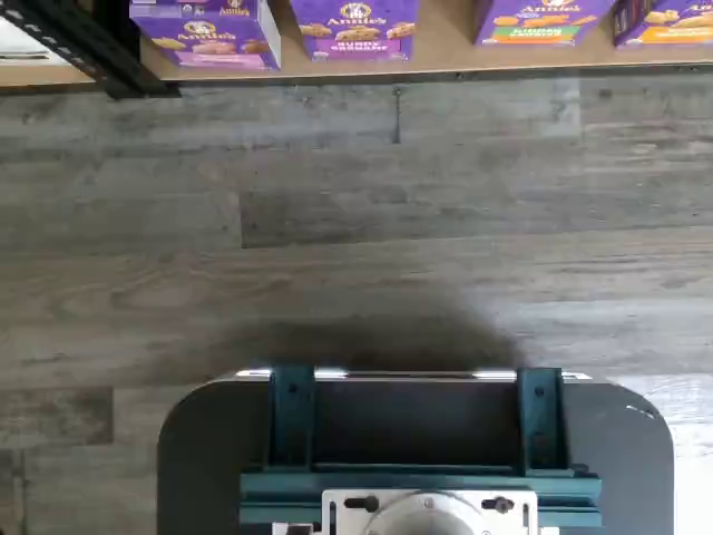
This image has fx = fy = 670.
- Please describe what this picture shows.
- The picture shows a downward view of a grey wood-look floor, with purple Annie's boxes on a shelf along the top and a dark, rounded piece of equipment with teal brackets and a silver metal plate at the bottom.
- What's the depth to the point at x=289, y=302, in millimetres? Answer in a sentence.
- Measured from the camera, the point at x=289, y=302 is 988 mm away.
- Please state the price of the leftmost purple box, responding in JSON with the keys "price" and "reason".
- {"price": null, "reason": "No price for the box can be read in the photo, so it cannot be determined."}
- What's the depth to the purple box seen at x=207, y=31, in millimetres? Answer in a sentence.
- The purple box seen at x=207, y=31 lies at roughly 765 mm from the camera.
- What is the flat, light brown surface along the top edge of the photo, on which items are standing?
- A shelf board.
